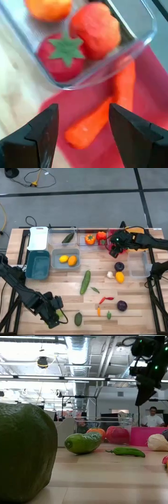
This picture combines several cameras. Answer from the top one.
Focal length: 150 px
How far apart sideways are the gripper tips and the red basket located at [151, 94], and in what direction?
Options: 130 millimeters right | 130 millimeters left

130 millimeters right

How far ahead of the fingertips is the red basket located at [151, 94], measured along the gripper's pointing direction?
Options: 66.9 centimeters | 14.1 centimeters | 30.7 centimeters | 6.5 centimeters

14.1 centimeters

